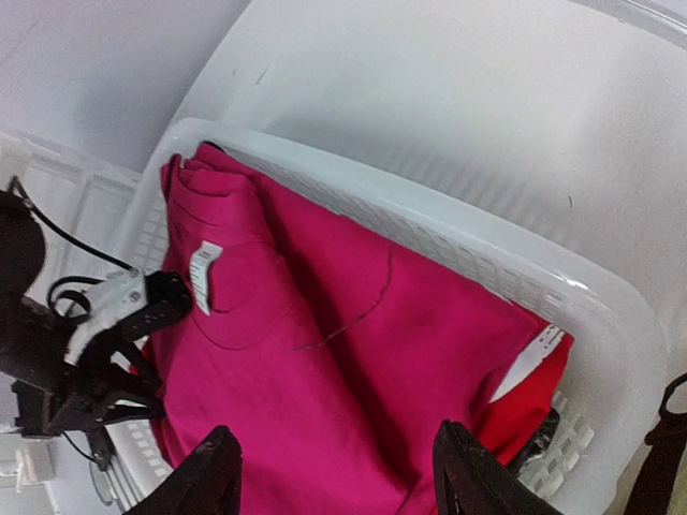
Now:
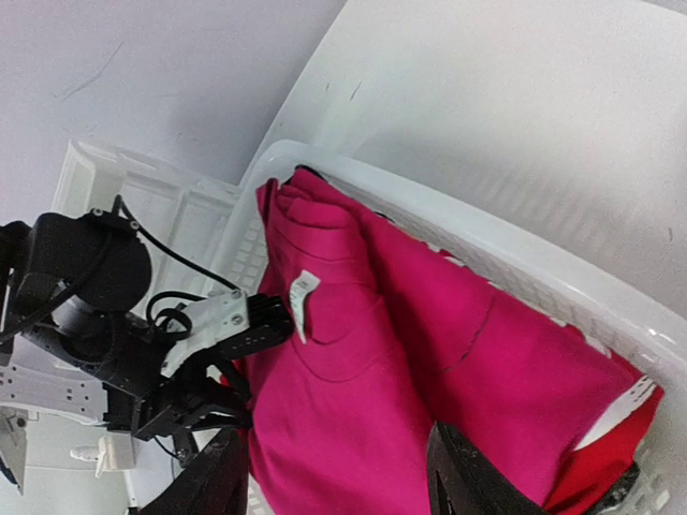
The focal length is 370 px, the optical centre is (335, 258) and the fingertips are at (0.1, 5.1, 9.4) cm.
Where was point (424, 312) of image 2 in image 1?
[326, 273]
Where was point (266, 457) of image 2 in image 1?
[182, 442]
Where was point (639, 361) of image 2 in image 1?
[546, 308]
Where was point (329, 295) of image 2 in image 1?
[230, 260]
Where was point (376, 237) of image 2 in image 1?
[275, 201]
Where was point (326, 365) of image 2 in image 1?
[231, 333]
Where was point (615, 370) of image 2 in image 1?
[519, 317]
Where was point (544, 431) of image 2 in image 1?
[457, 385]
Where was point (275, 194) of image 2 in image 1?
[177, 169]
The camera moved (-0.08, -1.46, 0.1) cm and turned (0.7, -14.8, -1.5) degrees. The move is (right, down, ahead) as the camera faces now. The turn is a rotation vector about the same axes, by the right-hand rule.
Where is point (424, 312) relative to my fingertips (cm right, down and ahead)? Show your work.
In image 1: (326, 273)
Lens distortion: small
Without the rotation = (326, 273) rotated by (-0.7, 14.8, 1.5) degrees = (423, 279)
Parallax in y = 279 − 312 = -33 px
Pixels from centre = 279 − 258 = 21 px
Depth = (focal length × move down − pixels from centre × move ahead) ÷ parallax = (370 × (-1.46) − 21 × 0.1) ÷ (-33) = (-540.2 − 2.1) ÷ (-33) = -542.3 ÷ (-33) = 16.4 cm
Right of the camera = (x − centre x) × depth ÷ focal length = (424 − 335) × 16.4 ÷ 370 = 3.9 cm
Down from the camera = (y − centre y) × depth ÷ focal length = (312 − 258) × 16.4 ÷ 370 = 2.4 cm
From the fingertips = (right, down, depth) − fingertips = (3.9, 2.4, 16.4) − (0.1, 5.1, 9.4) = (3.8, -2.7, 7.0) cm
Between the fingers? no
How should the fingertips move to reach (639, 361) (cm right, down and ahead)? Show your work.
In image 1: (546, 308)
Lens distortion: too large to triangulate
Depth ≈ 10.0 cm
Right of the camera ≈ 11.1 cm
Down from the camera ≈ 3.8 cm
From the fingertips = (right, down, depth) − fingertips = (11.1, 3.8, 10.0) − (0.1, 5.1, 9.4) = (11.0, -1.3, 0.6) cm
Between the fingers? no
